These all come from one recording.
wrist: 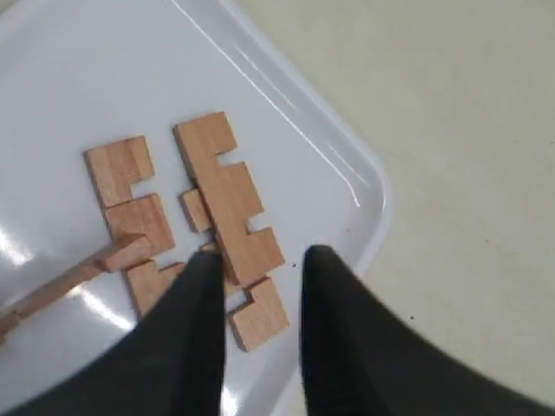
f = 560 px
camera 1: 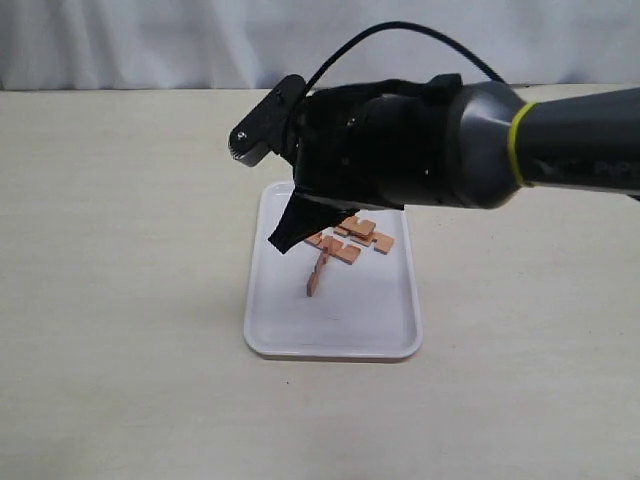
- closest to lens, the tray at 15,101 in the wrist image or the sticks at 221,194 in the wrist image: The tray.
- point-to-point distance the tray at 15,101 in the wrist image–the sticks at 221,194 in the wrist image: 9.3 cm.
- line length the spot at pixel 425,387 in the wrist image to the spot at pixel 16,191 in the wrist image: 18.2 cm.
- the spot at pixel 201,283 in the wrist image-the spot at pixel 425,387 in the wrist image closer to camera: The spot at pixel 425,387 in the wrist image.
